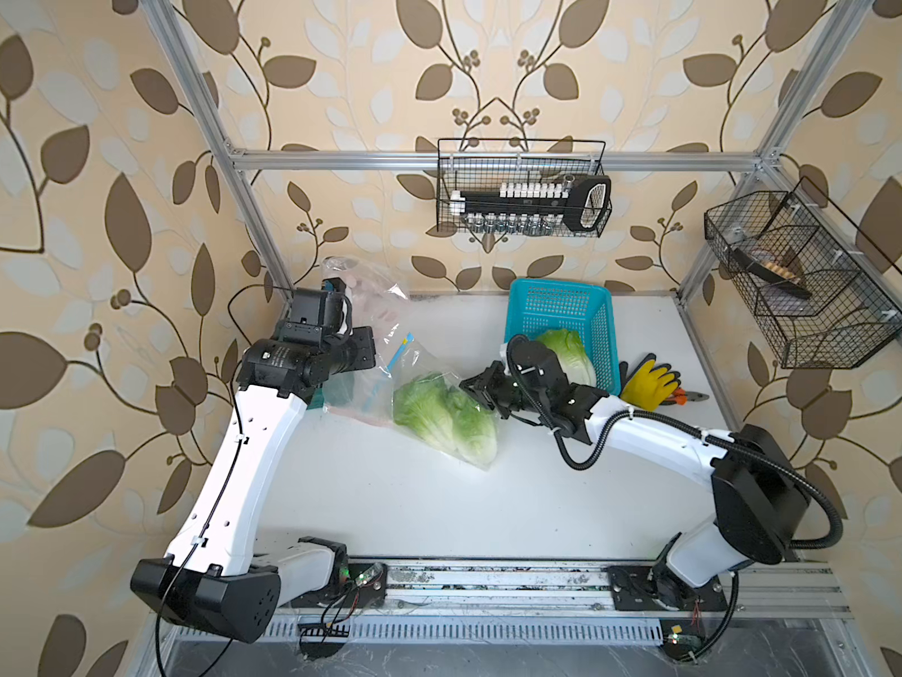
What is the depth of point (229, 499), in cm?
40.3
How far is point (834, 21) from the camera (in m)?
0.734
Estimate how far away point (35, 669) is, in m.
0.546
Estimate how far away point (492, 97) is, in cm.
85.3
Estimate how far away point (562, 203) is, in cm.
85.7
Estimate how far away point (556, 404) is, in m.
0.657
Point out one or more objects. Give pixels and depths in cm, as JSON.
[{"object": "socket set black holder", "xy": [583, 203], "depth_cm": 85.3}, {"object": "dark tool in right basket", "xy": [782, 277], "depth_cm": 75.6}]
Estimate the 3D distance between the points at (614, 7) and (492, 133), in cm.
30.1
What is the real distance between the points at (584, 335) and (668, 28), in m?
0.673
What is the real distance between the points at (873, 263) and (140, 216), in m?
1.253
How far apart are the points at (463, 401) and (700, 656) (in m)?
0.578
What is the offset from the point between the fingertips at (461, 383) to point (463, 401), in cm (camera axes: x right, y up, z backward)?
0.3, -3.6, -0.7
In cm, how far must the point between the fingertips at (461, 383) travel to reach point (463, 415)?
6.2
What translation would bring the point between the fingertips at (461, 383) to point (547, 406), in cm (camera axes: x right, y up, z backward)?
13.3, -1.5, 17.4
